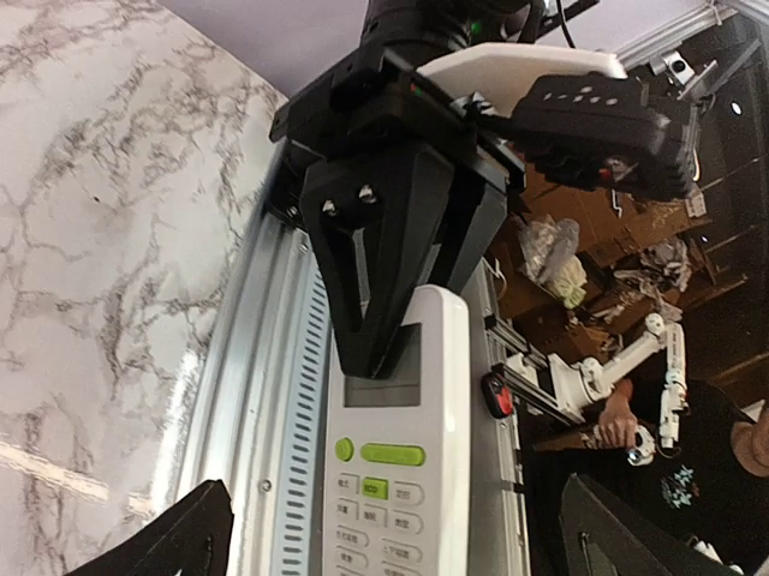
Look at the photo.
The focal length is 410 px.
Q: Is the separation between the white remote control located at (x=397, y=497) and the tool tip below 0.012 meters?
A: no
